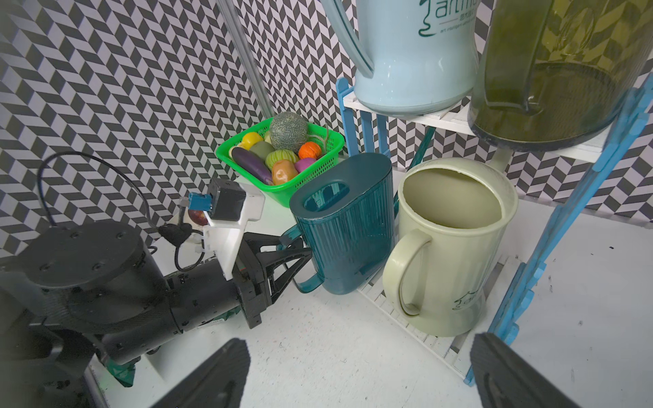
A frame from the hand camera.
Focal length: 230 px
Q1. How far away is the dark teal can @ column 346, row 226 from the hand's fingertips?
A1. Distance is 0.216 m.

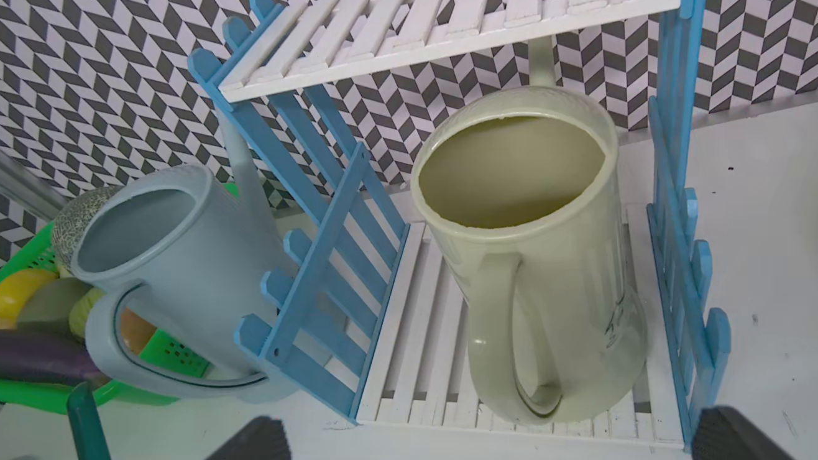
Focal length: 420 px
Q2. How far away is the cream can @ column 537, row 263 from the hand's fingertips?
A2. Distance is 0.119 m.

